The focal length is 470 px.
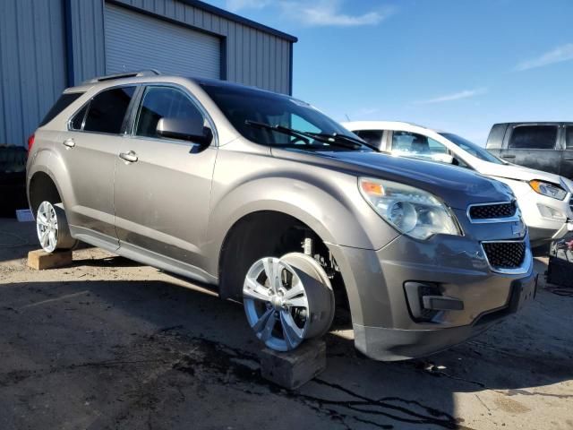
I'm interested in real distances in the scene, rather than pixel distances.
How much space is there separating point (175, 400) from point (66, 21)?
964 cm

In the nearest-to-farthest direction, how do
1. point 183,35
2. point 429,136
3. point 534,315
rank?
point 534,315 < point 429,136 < point 183,35

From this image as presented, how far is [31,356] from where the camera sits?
278cm

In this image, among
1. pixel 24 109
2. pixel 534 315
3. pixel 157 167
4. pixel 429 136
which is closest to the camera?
pixel 157 167

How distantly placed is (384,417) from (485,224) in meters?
1.12

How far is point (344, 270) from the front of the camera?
238cm

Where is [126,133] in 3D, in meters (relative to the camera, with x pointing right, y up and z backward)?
(-1.27, 0.65, -3.74)

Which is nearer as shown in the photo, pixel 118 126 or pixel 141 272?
pixel 118 126

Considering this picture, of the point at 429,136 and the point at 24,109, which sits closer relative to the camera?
the point at 429,136

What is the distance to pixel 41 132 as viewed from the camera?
465 centimetres

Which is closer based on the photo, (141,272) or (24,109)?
(141,272)

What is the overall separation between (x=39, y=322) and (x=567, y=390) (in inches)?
136

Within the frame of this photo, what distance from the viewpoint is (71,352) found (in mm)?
2869

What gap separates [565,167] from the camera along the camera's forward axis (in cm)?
901

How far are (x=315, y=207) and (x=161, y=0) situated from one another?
10622mm

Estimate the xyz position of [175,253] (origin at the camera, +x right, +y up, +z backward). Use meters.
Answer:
(-0.76, -0.27, -3.24)

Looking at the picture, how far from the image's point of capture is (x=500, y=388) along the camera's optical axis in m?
2.78

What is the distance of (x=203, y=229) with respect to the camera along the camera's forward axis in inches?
119

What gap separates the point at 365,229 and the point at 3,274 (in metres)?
3.72

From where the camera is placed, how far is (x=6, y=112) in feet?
29.3

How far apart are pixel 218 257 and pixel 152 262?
75 cm

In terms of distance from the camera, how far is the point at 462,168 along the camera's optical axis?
122 inches

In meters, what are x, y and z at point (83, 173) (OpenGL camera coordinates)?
(-1.73, 0.35, -3.98)
